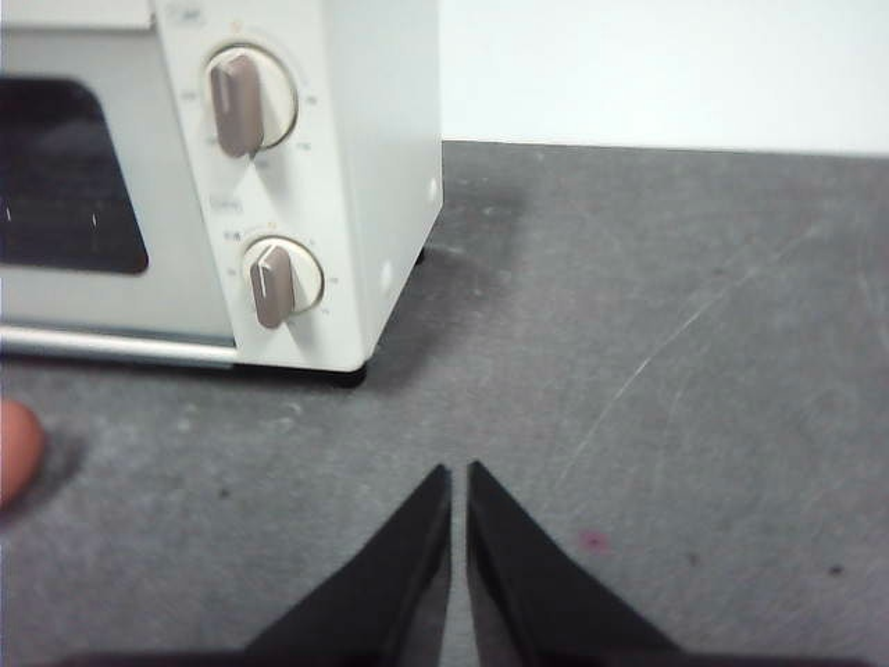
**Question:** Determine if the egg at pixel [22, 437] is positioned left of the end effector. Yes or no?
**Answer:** yes

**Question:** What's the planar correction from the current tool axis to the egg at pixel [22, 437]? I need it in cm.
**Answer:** left: 18.4; down: 6.6

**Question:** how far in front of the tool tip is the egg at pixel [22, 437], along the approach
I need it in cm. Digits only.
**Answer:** 12.8

